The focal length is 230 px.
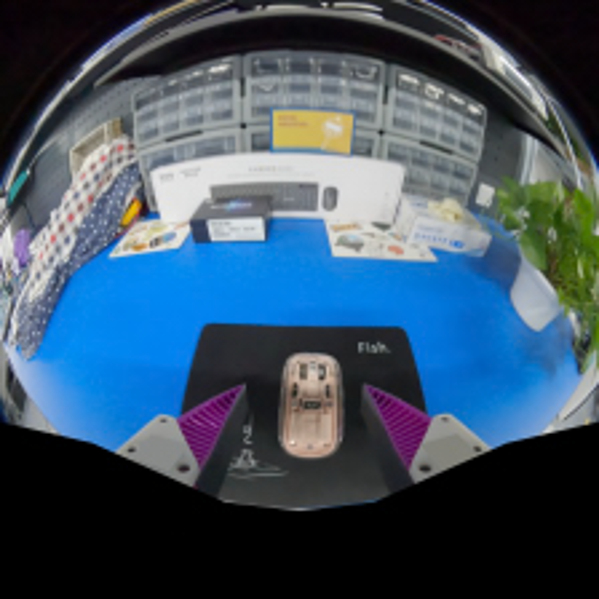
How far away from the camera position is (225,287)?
334 millimetres

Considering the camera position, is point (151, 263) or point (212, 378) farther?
point (151, 263)

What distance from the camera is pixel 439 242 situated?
41.7cm

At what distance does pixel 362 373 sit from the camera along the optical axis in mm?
243

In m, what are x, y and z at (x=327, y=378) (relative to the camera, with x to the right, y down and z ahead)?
(0.027, 0.079, 0.222)

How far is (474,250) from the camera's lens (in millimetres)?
413

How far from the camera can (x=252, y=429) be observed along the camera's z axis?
19.8cm

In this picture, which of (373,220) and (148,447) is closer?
(148,447)

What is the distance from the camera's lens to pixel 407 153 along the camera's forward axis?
411 mm

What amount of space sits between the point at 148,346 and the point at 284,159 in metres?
0.389

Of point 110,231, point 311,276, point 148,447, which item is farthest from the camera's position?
point 110,231

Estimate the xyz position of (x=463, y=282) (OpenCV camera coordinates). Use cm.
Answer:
(30.6, -3.1, 35.8)

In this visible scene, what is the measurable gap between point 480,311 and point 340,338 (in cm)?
25.9

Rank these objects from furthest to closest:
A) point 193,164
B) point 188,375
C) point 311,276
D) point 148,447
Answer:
point 193,164 → point 311,276 → point 188,375 → point 148,447

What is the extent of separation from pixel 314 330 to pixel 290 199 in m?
0.292

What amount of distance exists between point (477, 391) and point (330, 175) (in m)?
0.441

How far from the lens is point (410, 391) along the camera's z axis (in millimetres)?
223

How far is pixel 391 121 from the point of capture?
0.359 metres

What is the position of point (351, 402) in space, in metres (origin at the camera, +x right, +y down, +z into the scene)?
(0.053, 0.106, 0.220)

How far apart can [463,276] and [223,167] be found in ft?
1.690

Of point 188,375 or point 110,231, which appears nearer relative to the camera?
point 188,375

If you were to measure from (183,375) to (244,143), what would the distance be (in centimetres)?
45.3

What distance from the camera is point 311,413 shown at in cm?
19.5
